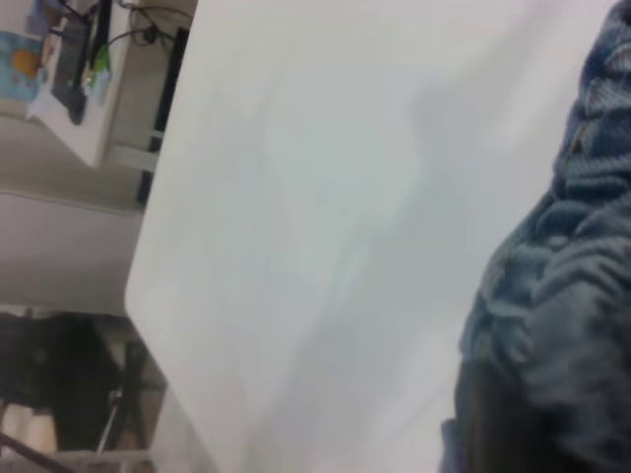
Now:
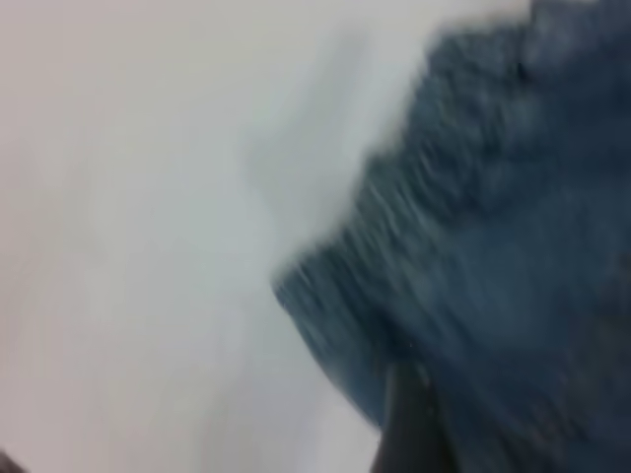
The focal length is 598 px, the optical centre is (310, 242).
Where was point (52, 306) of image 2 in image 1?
[210, 189]
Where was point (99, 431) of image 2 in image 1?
[212, 303]
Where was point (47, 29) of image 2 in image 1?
out of view
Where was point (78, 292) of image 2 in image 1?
[235, 180]
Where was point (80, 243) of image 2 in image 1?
[250, 139]
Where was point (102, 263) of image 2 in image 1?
[262, 160]
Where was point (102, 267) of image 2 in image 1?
[261, 163]
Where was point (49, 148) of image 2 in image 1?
[253, 50]
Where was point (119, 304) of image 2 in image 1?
[265, 198]
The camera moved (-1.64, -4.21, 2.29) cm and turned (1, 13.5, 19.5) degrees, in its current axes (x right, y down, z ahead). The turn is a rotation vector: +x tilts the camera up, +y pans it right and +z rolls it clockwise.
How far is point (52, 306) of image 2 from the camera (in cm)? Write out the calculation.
Match in image 1: (210, 189)
Lens distortion: small
Corrected for the turn = (210, 189) rotated by (-1, -13.5, -19.5) degrees = (48, 260)
Parallax in y = 260 − 306 = -46 px
Pixels from centre = 260 − 242 = 18 px
Depth = (focal length × move down − pixels from centre × move ahead) / parallax = (598 × (-4.21) − 18 × 2.29) / (-46) = (-2517.58 − 41.22) / (-46) = -2558.8 / (-46) = 55.6 cm
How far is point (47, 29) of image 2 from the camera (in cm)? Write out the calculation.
Match in image 1: out of view, so can't triangulate
Depth by eye ≈ 51.6 cm
